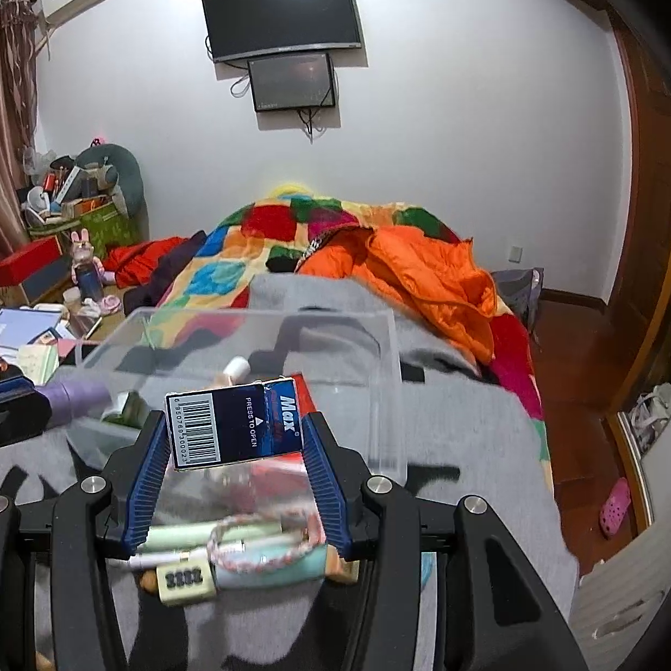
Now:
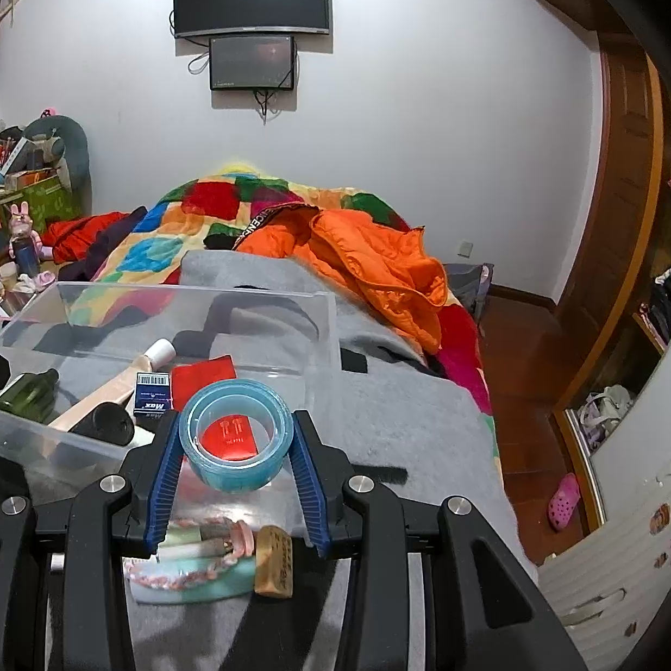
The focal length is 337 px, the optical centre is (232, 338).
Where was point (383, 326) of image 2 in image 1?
[439, 338]
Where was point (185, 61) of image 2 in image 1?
[227, 85]
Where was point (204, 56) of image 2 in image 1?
[245, 79]
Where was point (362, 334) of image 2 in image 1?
[420, 347]
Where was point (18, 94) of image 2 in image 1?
[65, 124]
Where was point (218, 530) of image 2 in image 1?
[296, 521]
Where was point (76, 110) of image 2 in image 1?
[125, 138]
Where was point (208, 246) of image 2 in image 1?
[271, 270]
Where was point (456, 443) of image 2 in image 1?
[504, 444]
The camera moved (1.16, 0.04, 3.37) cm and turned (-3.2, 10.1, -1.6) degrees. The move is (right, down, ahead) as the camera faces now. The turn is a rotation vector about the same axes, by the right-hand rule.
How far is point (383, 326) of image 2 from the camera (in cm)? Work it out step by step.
In image 1: (439, 338)
Lens distortion: too large to triangulate
Estimated depth ≈ 42.6 cm
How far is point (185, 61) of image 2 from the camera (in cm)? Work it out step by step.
In image 1: (227, 85)
Lens distortion: too large to triangulate
Estimated depth ≈ 123.3 cm
